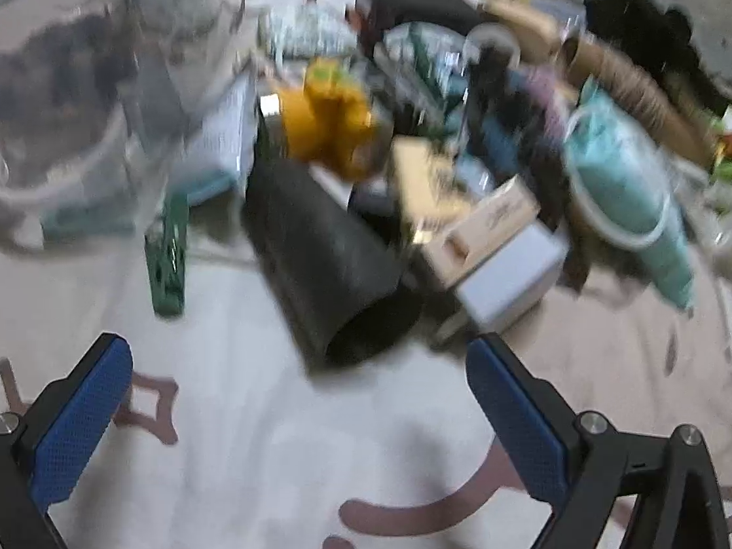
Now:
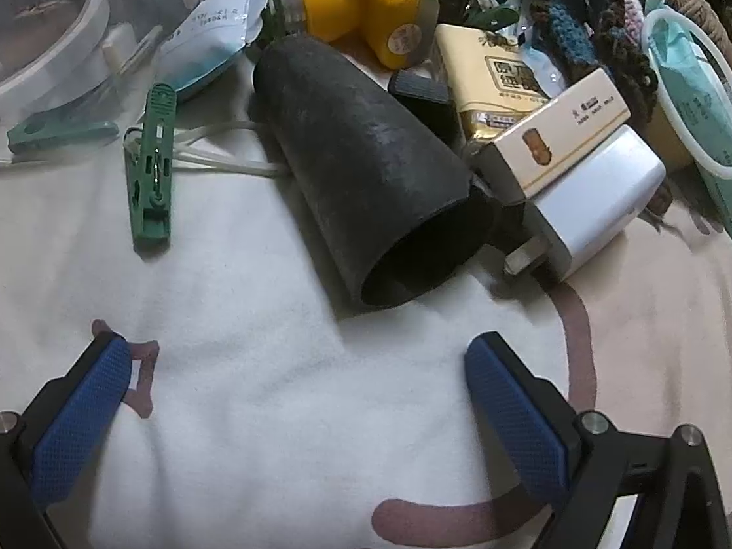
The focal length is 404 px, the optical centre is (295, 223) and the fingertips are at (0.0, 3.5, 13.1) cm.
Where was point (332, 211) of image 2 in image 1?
[304, 295]
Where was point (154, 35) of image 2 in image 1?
[163, 145]
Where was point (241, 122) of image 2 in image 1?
[236, 224]
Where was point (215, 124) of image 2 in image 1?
[216, 225]
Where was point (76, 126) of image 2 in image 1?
[102, 221]
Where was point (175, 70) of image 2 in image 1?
[185, 184]
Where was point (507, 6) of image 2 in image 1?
[450, 122]
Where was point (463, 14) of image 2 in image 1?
[415, 127]
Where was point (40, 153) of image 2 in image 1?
[71, 241]
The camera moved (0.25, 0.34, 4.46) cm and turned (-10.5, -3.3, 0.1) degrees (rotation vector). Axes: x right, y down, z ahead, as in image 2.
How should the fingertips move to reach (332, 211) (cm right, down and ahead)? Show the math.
Match in image 1: (304, 295)
Lens distortion: too large to triangulate
Estimated depth ≈ 9.9 cm
Right of the camera = (x - centre x) * depth / focal length = (332 - 295) * 9.9 / 404 = 0.9 cm
Down from the camera = (y - centre y) * depth / focal length = (211 - 223) * 9.9 / 404 = -0.3 cm
From the fingertips = (right, down, depth) - fingertips = (0.9, -0.3, 9.9) - (0.0, 3.5, 13.1) = (0.9, -3.8, -3.2) cm
Would closing now pinch that exact spot? no
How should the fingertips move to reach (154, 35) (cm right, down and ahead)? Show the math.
Match in image 1: (163, 145)
Lens distortion: too large to triangulate
Estimated depth ≈ 16.0 cm
Right of the camera ≈ -6.4 cm
Down from the camera ≈ -8.5 cm
From the fingertips = (right, down, depth) - fingertips = (-6.4, -8.5, 16.0) - (0.0, 3.5, 13.1) = (-6.4, -12.0, 2.9) cm
Would closing now pinch that exact spot? no
